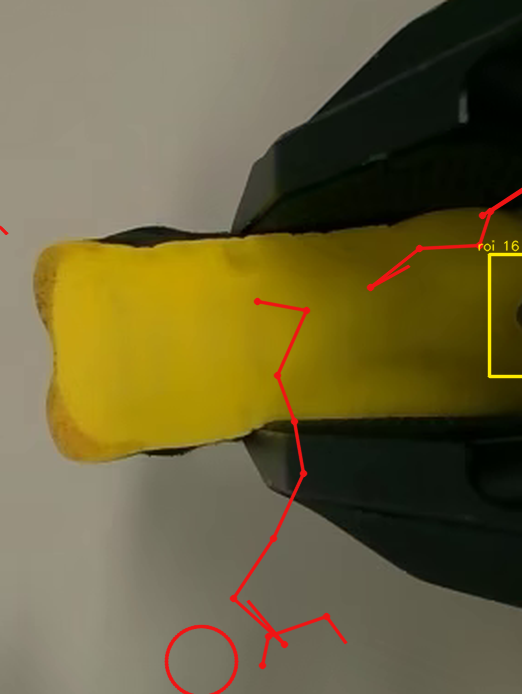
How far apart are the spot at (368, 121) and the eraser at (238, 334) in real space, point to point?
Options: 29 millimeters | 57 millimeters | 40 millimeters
29 millimeters
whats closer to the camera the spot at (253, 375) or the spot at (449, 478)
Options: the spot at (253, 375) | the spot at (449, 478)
the spot at (449, 478)
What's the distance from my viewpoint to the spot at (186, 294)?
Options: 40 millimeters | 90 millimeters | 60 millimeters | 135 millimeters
90 millimeters
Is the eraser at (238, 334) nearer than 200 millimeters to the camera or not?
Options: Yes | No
Yes
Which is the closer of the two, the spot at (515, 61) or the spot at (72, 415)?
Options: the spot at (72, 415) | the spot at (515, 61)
the spot at (515, 61)
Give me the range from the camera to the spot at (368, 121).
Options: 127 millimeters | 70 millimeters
70 millimeters
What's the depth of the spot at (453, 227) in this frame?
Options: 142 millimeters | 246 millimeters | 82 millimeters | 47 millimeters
82 millimeters
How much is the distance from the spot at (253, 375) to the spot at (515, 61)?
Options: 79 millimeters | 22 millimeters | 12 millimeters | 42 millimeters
42 millimeters
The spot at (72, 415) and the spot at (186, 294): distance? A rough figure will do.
24 millimeters
